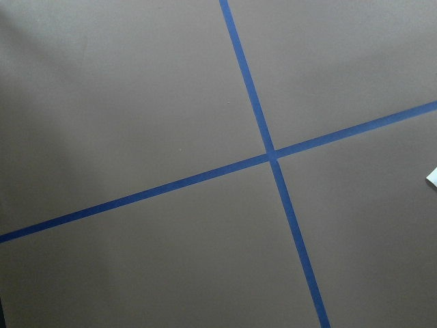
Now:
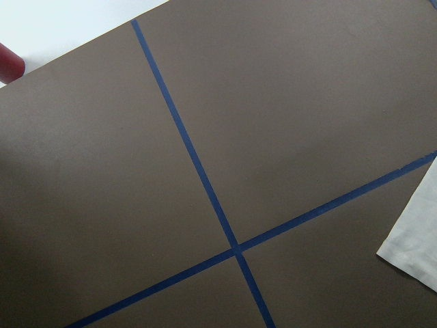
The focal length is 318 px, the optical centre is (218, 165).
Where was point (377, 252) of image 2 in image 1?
[428, 176]
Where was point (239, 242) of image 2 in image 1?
[275, 148]
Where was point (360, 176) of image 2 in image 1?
[426, 93]
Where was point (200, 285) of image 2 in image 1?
[227, 187]
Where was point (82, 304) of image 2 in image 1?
[101, 190]
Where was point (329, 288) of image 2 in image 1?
[367, 206]
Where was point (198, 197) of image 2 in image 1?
[237, 95]
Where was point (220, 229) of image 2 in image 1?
[257, 131]
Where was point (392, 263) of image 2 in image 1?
out of view
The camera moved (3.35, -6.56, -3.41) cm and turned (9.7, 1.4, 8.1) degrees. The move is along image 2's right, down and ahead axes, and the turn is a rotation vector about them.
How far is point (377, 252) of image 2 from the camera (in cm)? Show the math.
Same point in image 1: (428, 176)
Lens distortion: small
Without the rotation = (428, 176) rotated by (-9.7, -1.4, -8.1) degrees = (423, 201)
Shift in y = 201 - 252 = -51 px
Pixels from centre = 201 - 165 = 36 px
Depth = (focal length * move down - pixels from centre * move ahead) / shift = (318 * (-6.56) - 36 * (-3.41)) / (-51) = (-2086.08 - (-122.76)) / (-51) = -1963.32 / (-51) = 38.5 cm
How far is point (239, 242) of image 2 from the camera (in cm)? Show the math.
Same point in image 1: (275, 148)
Lens distortion: small
Without the rotation = (275, 148) rotated by (-9.7, -1.4, -8.1) degrees = (268, 194)
Shift in y = 194 - 242 = -48 px
Pixels from centre = 194 - 165 = 29 px
Depth = (focal length * move down - pixels from centre * move ahead) / shift = (318 * (-6.56) - 29 * (-3.41)) / (-48) = (-2086.08 - (-98.89)) / (-48) = -1987.19 / (-48) = 41.4 cm
